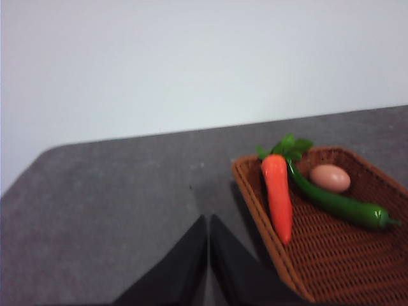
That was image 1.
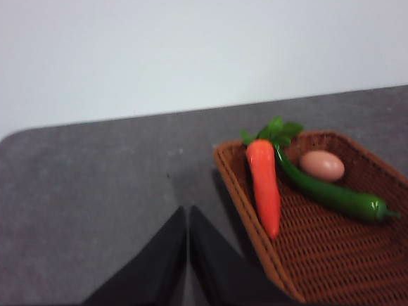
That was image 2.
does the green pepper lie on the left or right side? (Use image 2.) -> right
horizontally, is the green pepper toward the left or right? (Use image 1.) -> right
